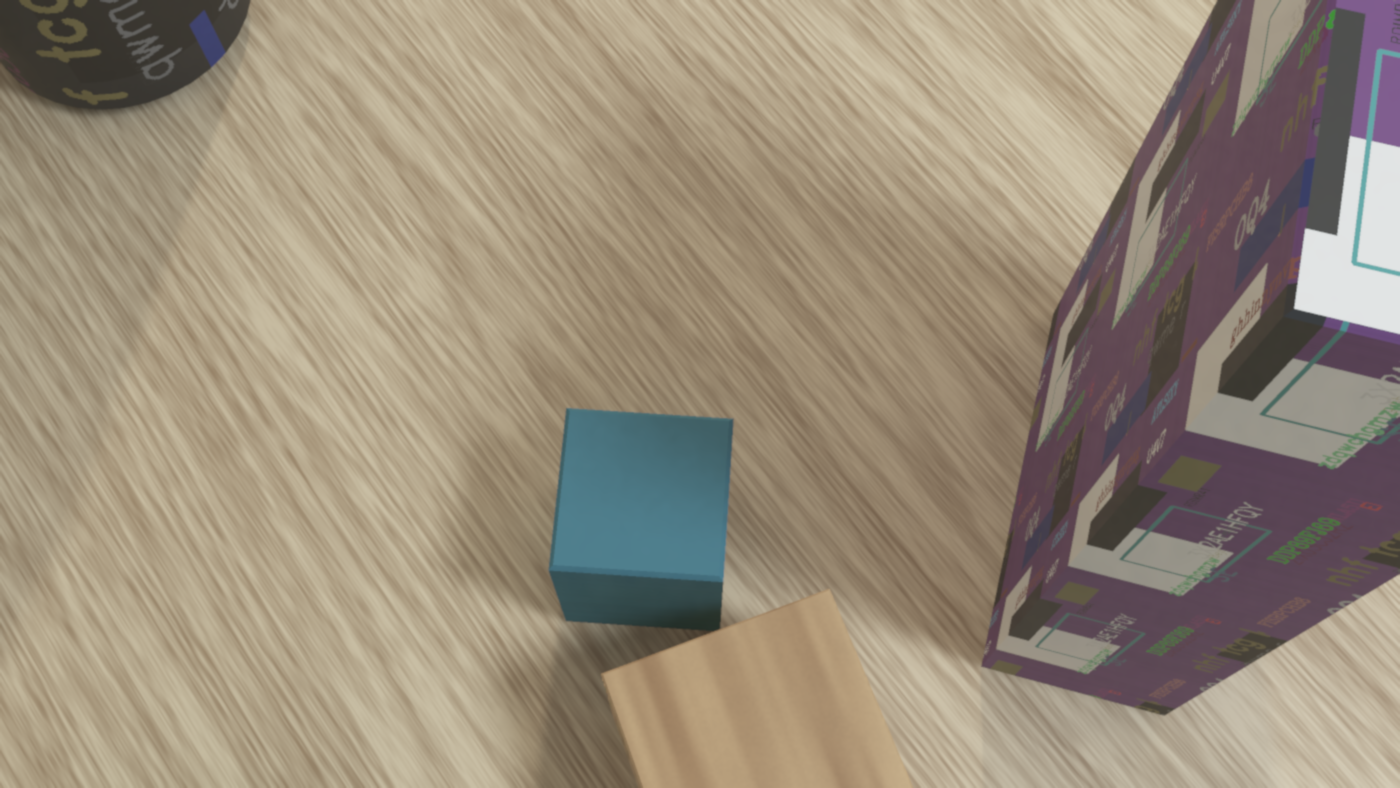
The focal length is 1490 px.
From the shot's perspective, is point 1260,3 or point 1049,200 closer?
point 1260,3

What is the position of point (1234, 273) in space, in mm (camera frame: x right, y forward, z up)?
(66, 184, 15)

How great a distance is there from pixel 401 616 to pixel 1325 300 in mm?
223

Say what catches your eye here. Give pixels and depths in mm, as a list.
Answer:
- block [642, 519]: 291 mm

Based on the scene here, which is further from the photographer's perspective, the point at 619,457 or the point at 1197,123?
the point at 619,457

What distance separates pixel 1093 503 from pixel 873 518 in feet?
0.331

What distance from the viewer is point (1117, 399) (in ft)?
0.792

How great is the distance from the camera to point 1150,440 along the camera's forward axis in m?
0.208

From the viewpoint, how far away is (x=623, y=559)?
0.944ft

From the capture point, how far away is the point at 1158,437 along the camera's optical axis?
20.3cm

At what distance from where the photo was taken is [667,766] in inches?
10.66

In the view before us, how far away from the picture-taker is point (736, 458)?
34.2cm

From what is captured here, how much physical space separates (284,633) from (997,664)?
0.507ft

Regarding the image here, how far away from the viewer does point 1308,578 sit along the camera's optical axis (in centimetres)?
22.4

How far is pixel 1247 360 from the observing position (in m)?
0.168

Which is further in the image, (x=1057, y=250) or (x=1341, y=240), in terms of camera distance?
(x=1057, y=250)

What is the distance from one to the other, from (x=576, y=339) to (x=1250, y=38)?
7.18 inches

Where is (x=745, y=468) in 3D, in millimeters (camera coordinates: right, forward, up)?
(10, 341, -17)
